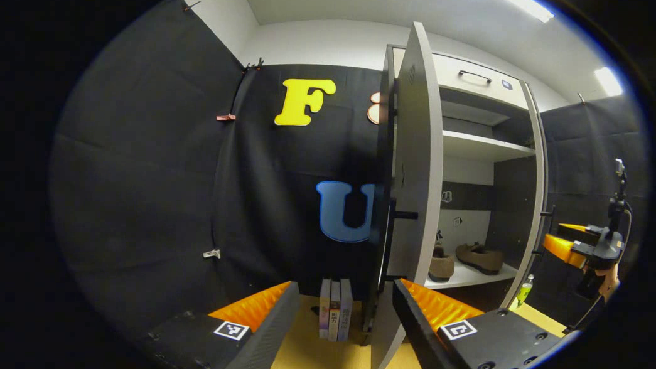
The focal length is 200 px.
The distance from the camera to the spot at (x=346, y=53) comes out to 41.9 inches.
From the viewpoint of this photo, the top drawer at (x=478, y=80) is 16.0 inches away.
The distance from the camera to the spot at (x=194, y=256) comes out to 24.9 inches.
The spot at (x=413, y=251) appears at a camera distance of 8.7 inches.
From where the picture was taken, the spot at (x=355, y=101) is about 40.2 inches away.
